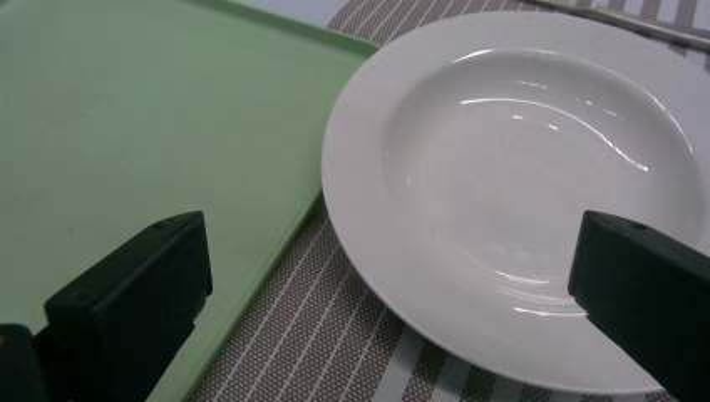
The spot at pixel (479, 188) sits 0.201 m from the camera.
From the spot at pixel (168, 136) to the spot at pixel (464, 324) it is 0.216 m.
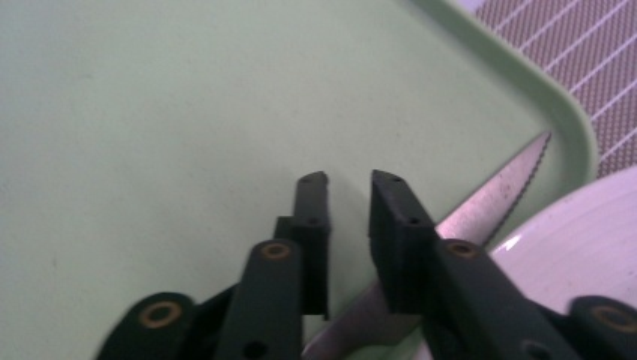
The spot at pixel (83, 57) sits 0.169 m from the camera.
From the spot at pixel (472, 120) to the spot at pixel (134, 98) it is 0.155 m.
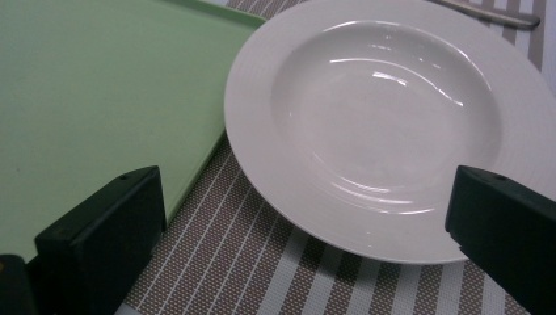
The spot at pixel (257, 24) sits 0.261 m from the camera.
From the spot at pixel (257, 24) to the spot at pixel (467, 298) it is 0.259 m.
